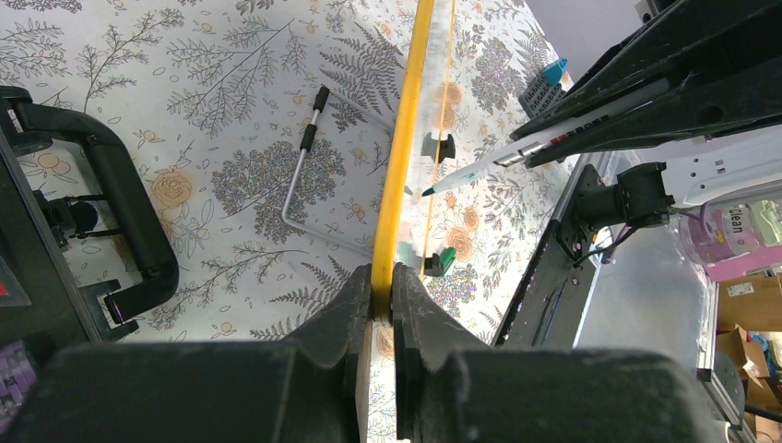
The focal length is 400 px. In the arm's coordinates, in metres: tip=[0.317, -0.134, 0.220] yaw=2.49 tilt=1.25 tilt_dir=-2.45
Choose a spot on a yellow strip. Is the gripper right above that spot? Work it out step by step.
Yellow strip: at (411, 88)
Going straight down, the gripper lands at: (239, 315)
Gap right in the image: about -0.010 m (measured in the arm's xy plane; from this camera angle, the point appears right of the landing spot)
Gap up in the image: about 0.062 m
Image right, in the arm's axes = (cos(yaw), sin(yaw)) = (cos(2.49), sin(2.49)) = (-0.795, 0.606)
Image up, in the arm's axes = (-sin(yaw), cos(yaw)) = (-0.606, -0.795)
Move = gap right * image right + gap up * image up = -0.010 * (-0.795, 0.606) + 0.062 * (-0.606, -0.795) = (-0.030, -0.055) m
Target = tip + move = (0.317, -0.134) + (-0.030, -0.055) = (0.287, -0.189) m
Length of the move = sqrt((-0.030)^2 + (-0.055)^2) = 0.063 m
Lined up (within 0.02 m)? 0.063 >= 0.02, so no
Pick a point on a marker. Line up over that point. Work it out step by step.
Marker: at (539, 140)
Going straight down, the gripper lands at: (239, 315)
Gap right in the image: about 0.074 m
Gap up in the image: about 0.071 m
Image right, in the arm's axes = (cos(yaw), sin(yaw)) = (cos(2.49), sin(2.49)) = (-0.795, 0.606)
Image up, in the arm's axes = (-sin(yaw), cos(yaw)) = (-0.606, -0.795)
Move = gap right * image right + gap up * image up = 0.074 * (-0.795, 0.606) + 0.071 * (-0.606, -0.795) = (-0.102, -0.012) m
Target = tip + move = (0.317, -0.134) + (-0.102, -0.012) = (0.215, -0.146) m
Length of the move = sqrt((-0.102)^2 + (-0.012)^2) = 0.103 m
Already lined up (within 0.02 m)? 0.103 >= 0.02, so no
